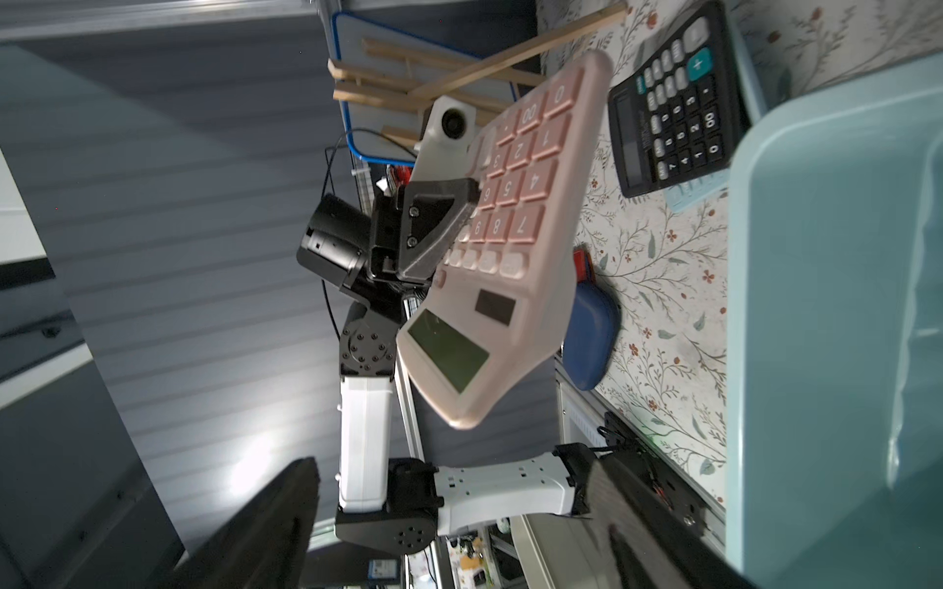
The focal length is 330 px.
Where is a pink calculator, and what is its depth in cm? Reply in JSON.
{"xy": [489, 322], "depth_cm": 14.0}
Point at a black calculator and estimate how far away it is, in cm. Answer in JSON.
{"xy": [679, 121], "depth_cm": 29.9}
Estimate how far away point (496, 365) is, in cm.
12.4
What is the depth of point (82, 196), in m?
0.563
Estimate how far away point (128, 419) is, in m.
0.664
